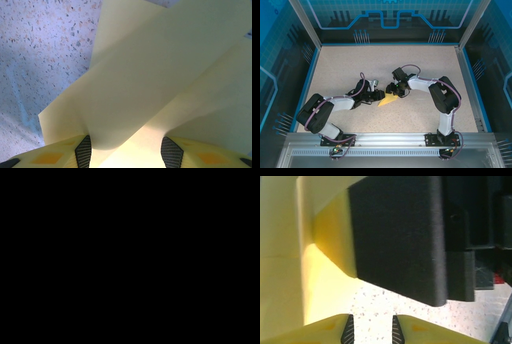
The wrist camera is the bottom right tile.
From the end effector fingertips to the paper at (x=278, y=293) it is 62 mm.
